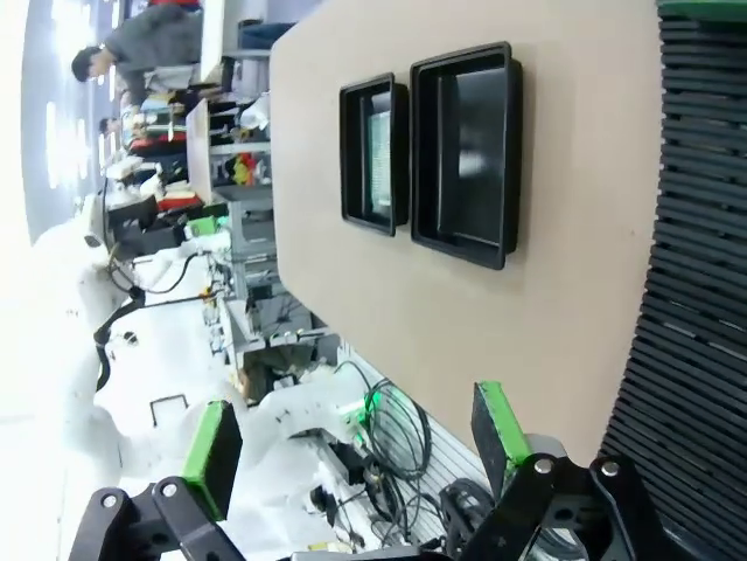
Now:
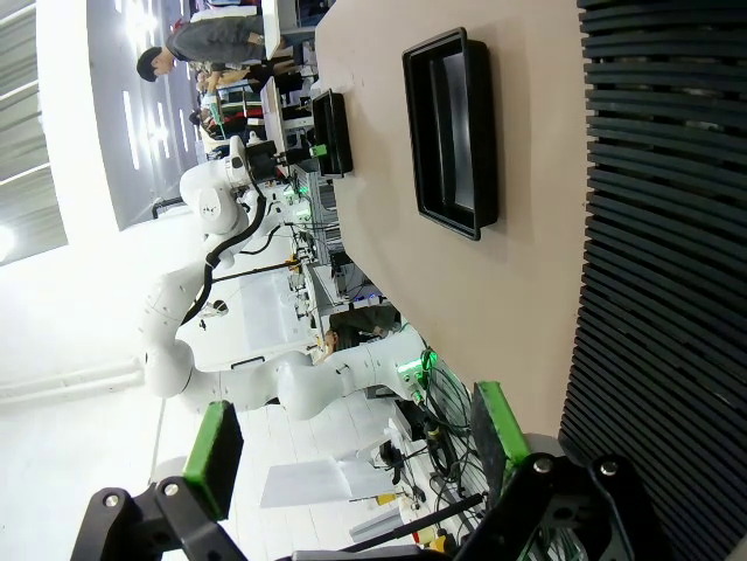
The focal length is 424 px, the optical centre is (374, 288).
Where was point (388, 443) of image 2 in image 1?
[319, 488]
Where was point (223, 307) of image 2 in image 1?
[133, 339]
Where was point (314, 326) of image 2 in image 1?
[228, 363]
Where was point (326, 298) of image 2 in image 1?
[240, 334]
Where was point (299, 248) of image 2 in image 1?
[214, 280]
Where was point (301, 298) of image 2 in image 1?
[216, 333]
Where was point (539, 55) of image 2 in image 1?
[592, 80]
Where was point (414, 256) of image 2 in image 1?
[386, 289]
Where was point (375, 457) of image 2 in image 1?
[306, 502]
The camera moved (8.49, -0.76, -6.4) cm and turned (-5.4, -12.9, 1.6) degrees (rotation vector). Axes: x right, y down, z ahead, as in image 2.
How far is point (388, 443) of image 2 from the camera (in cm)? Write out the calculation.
Match in image 1: (319, 488)
Lens distortion: too large to triangulate
Estimated depth ≈ 133.5 cm
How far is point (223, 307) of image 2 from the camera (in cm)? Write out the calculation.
Match in image 1: (133, 339)
Lens distortion: too large to triangulate
Estimated depth ≈ 300.8 cm
